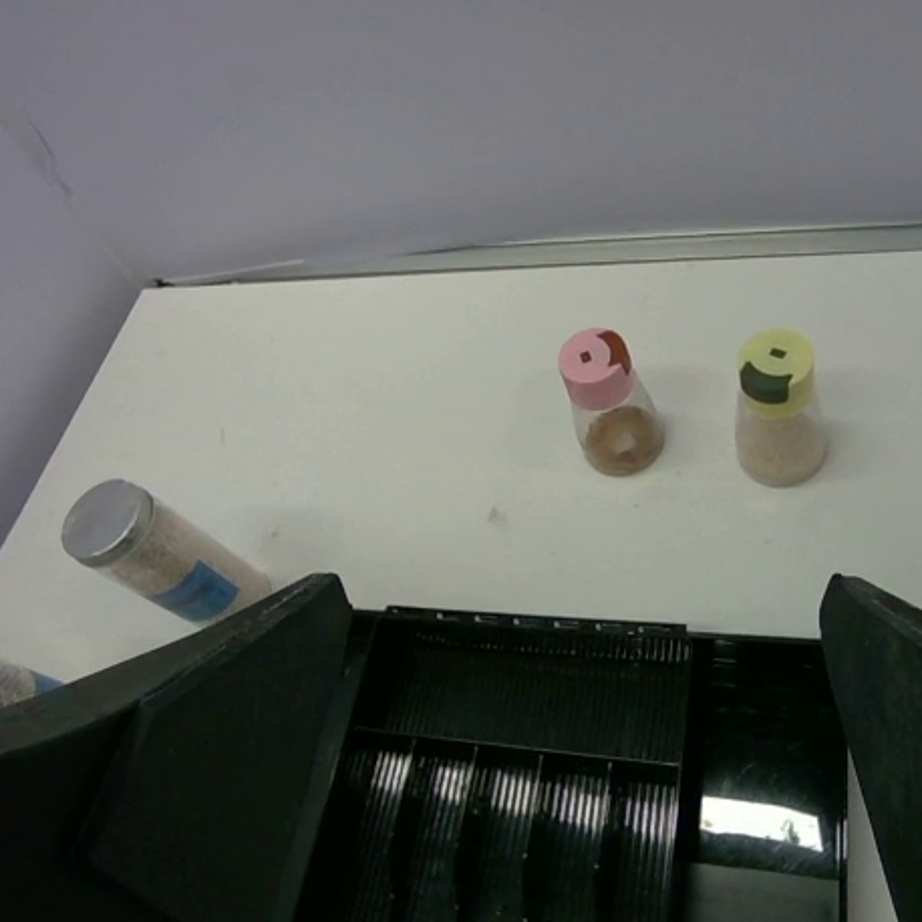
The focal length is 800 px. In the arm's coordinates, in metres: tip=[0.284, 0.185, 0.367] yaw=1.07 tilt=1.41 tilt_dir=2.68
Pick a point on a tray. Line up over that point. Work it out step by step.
Tray: at (586, 665)
Where the gripper would land: (739, 840)
Error right in the image: about -0.088 m
Error up in the image: about 0.106 m
Image right, in the arm's axes = (cos(yaw), sin(yaw)) = (cos(1.07), sin(1.07)) = (0.480, 0.877)
Image up, in the arm's axes = (-sin(yaw), cos(yaw)) = (-0.877, 0.480)
Move = error right * image right + error up * image up = -0.088 * (0.480, 0.877) + 0.106 * (-0.877, 0.480) = (-0.135, -0.026) m
New position = tip + move = (0.284, 0.185) + (-0.135, -0.026) = (0.149, 0.159) m
Distance to move = sqrt((-0.135)^2 + (-0.026)^2) = 0.137 m
Lined up before the move (within 0.02 m)? 0.137 >= 0.02, so no
